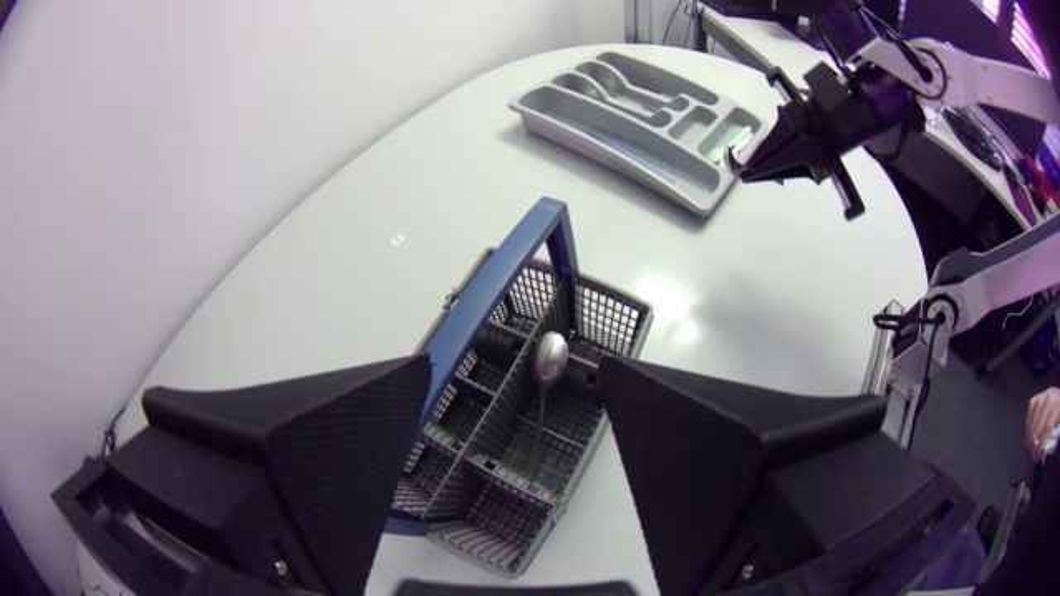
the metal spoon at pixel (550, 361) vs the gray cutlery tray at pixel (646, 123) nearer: The metal spoon.
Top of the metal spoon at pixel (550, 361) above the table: 118mm.
